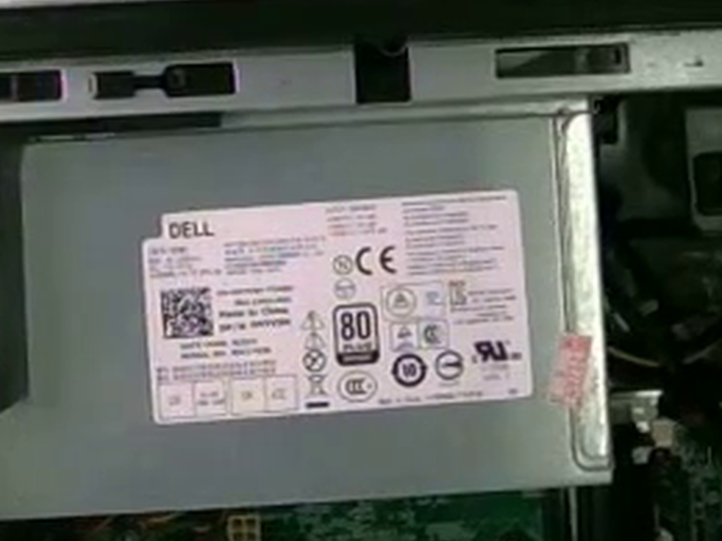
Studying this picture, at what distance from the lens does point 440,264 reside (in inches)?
8.92

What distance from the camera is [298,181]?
22.2cm

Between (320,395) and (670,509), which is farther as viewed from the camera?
(670,509)

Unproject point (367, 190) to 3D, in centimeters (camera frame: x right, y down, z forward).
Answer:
(0.1, -1.7, 22.4)

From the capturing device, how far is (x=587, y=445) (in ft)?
0.76

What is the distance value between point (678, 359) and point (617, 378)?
20mm

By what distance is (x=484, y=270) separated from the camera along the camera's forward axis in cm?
22.8

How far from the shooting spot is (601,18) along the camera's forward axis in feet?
0.71

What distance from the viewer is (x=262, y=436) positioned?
0.737 feet

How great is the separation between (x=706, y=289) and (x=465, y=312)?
7.29 inches

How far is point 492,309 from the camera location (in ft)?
0.75

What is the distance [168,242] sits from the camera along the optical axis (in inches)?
8.65

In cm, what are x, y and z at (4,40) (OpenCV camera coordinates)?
(-6.9, -4.4, 20.4)

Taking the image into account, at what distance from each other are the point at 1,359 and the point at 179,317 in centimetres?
3.6

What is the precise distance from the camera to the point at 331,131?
22.2 cm

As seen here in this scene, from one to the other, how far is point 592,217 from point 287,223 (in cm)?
6.3

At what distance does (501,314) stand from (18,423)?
100 mm

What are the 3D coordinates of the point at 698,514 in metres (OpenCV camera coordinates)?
(0.107, 0.077, 0.368)

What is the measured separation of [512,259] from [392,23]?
54mm

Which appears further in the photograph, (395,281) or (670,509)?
(670,509)
